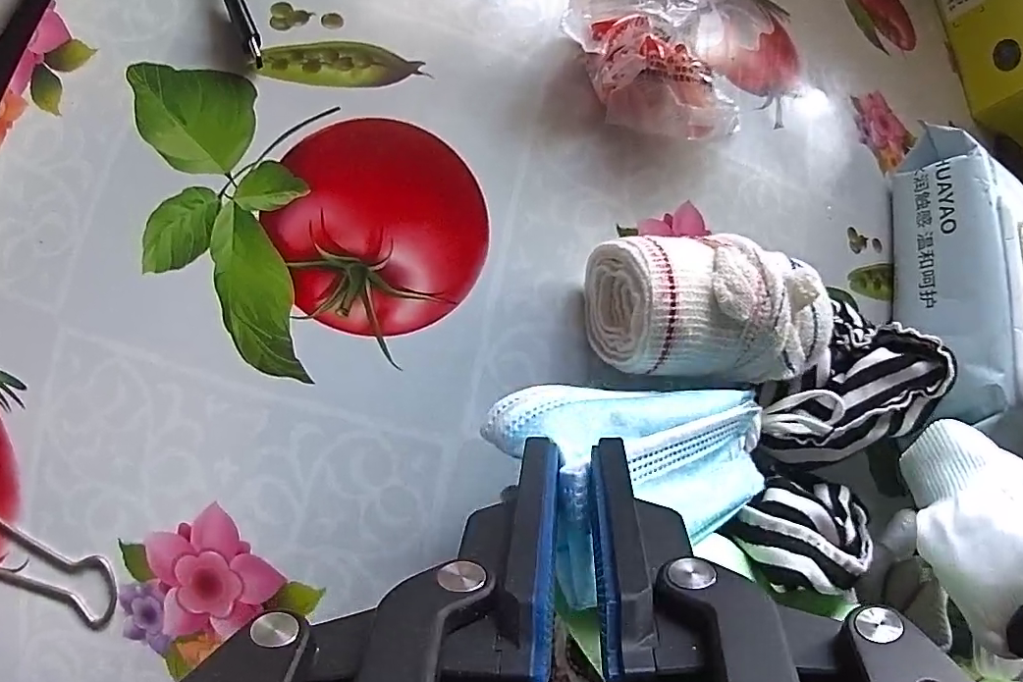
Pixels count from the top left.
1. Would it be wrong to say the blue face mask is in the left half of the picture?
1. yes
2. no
1. yes
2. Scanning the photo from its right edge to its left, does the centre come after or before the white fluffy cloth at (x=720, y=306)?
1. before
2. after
2. after
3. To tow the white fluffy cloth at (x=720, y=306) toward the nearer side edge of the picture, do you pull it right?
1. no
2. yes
2. yes
